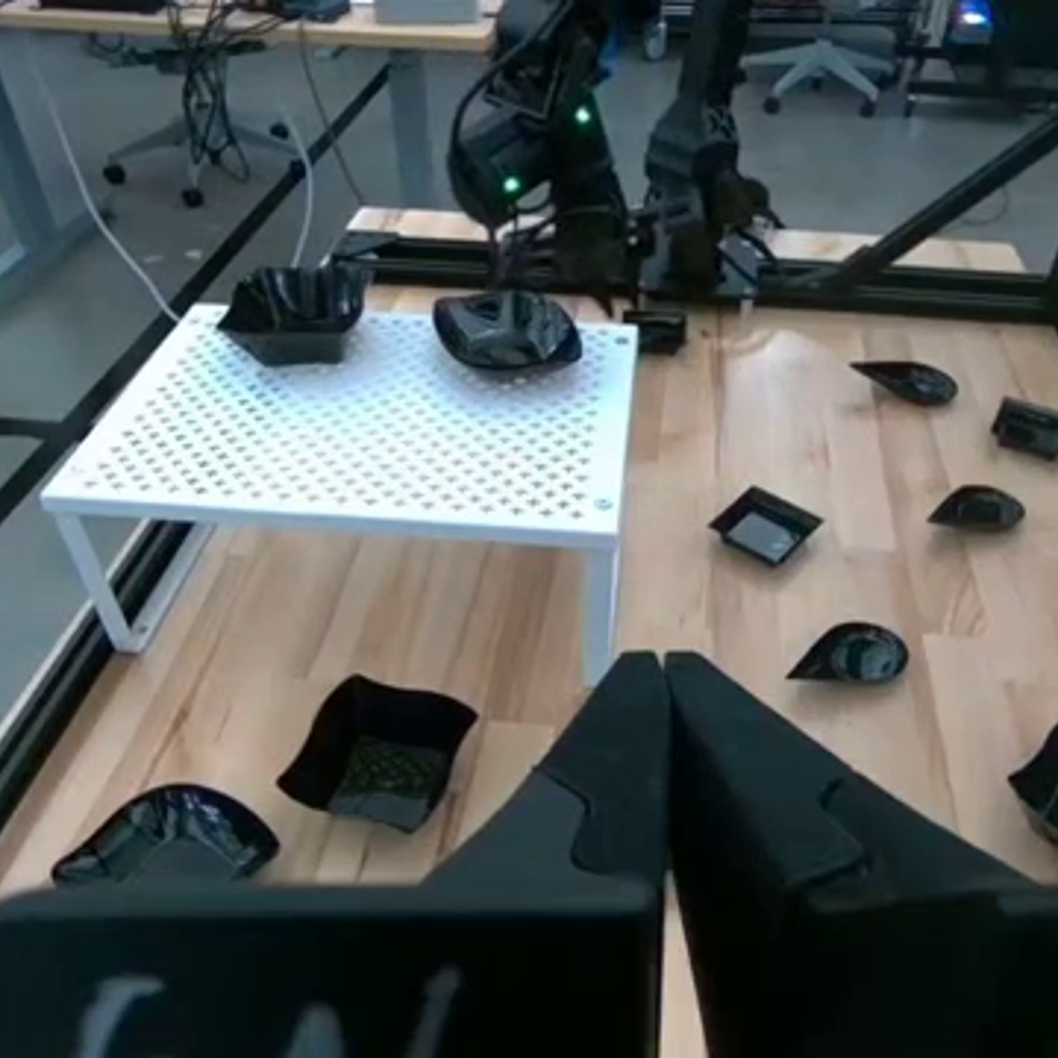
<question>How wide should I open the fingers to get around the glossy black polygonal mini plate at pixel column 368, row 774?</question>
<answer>about 8.2 cm</answer>
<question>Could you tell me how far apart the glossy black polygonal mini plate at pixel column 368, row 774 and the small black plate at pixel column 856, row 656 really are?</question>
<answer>about 30.7 cm</answer>
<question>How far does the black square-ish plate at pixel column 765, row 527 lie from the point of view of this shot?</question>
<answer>about 70.0 cm</answer>
